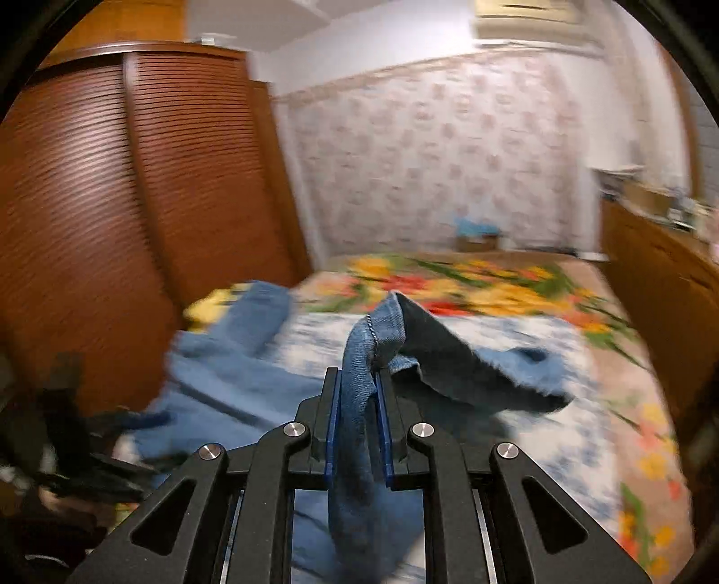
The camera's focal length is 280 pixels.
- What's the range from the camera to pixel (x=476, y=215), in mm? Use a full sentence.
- The depth of pixel (x=476, y=215) is 1771 mm.
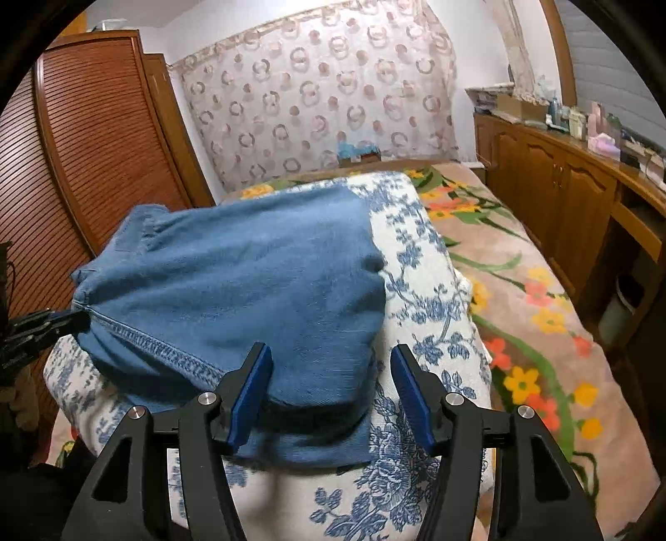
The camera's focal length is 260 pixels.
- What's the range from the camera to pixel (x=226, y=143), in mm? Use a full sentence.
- The depth of pixel (x=226, y=143) is 1856 mm.
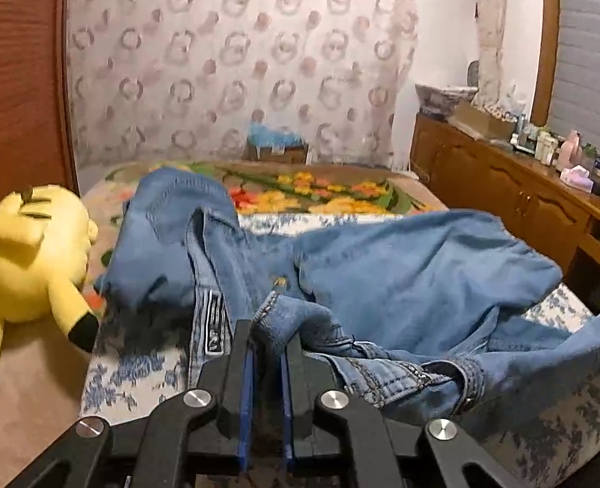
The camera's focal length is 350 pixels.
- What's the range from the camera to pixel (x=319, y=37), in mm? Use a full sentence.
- The depth of pixel (x=319, y=37) is 1828 mm.
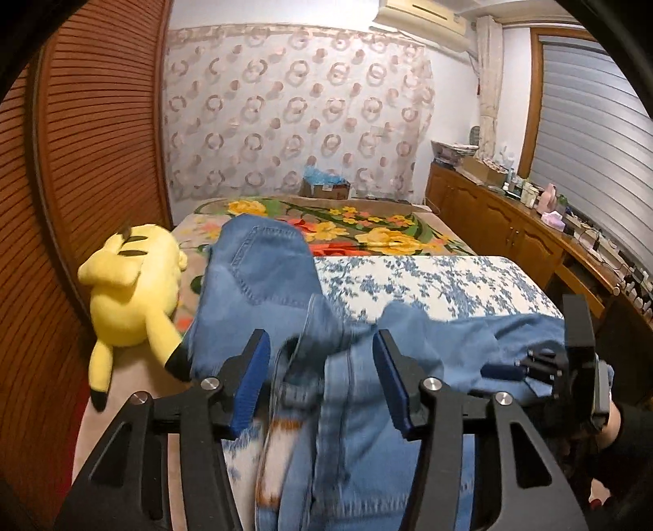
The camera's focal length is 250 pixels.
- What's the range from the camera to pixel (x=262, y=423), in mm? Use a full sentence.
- The depth of pixel (x=262, y=423) is 196 mm.
